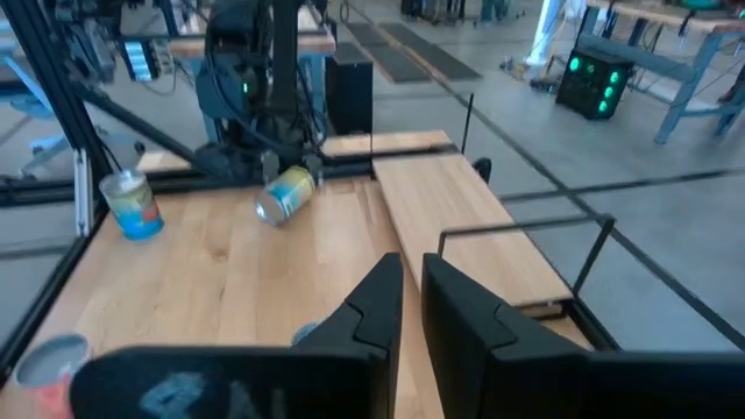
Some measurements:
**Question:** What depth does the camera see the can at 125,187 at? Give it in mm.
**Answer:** That's 598 millimetres.

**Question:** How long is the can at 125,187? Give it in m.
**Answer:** Roughly 0.116 metres at its longest.

